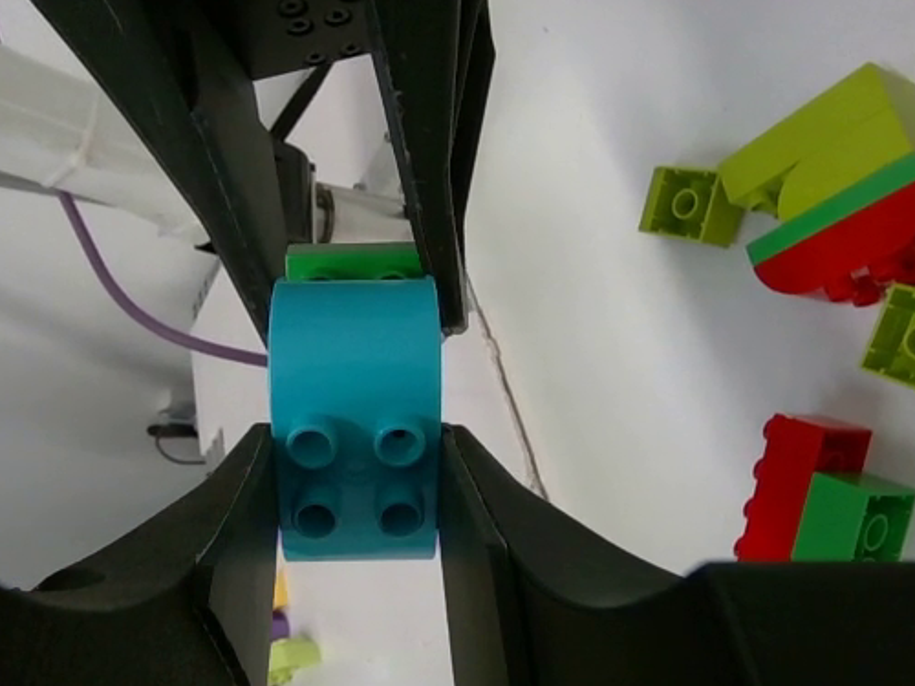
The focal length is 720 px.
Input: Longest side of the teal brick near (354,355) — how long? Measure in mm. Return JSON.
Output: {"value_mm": 54}
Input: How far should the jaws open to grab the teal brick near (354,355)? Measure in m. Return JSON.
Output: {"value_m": 0.031}
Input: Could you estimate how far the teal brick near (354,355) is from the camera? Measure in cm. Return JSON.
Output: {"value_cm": 13.1}
